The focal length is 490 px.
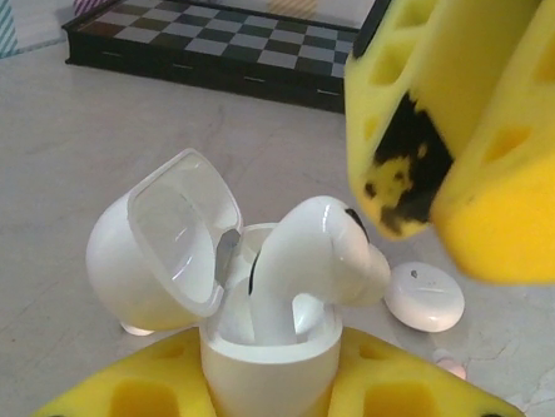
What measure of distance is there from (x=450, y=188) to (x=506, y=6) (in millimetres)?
46

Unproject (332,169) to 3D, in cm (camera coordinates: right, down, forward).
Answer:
(4.9, -3.5, 43.9)

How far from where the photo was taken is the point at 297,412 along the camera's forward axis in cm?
6.9

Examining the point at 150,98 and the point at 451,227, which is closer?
the point at 451,227

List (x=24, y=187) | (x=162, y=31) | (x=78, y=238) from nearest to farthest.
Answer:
1. (x=78, y=238)
2. (x=24, y=187)
3. (x=162, y=31)

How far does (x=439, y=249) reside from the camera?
0.372 m

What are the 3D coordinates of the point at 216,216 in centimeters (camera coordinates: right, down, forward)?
(-1.3, 0.1, 10.1)

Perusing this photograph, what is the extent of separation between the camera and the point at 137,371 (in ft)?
0.233

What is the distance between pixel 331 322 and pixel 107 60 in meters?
0.531

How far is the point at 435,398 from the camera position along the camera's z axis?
0.216ft

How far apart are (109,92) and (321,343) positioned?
1.610 feet

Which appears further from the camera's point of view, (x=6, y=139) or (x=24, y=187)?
(x=6, y=139)

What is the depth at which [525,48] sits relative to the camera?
0.212ft

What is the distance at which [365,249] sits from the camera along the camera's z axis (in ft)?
0.233

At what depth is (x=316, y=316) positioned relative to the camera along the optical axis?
0.074 m

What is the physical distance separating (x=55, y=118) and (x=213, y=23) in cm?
24.4

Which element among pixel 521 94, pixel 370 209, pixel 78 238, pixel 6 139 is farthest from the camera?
pixel 6 139

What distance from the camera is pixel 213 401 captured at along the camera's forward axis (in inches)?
2.74

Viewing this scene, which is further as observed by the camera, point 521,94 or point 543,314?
point 543,314

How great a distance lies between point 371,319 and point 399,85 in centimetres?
24.2

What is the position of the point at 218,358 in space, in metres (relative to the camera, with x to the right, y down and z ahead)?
(-0.008, 0.020, 0.066)

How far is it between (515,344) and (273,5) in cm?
63.9

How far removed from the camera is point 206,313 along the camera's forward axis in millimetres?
68
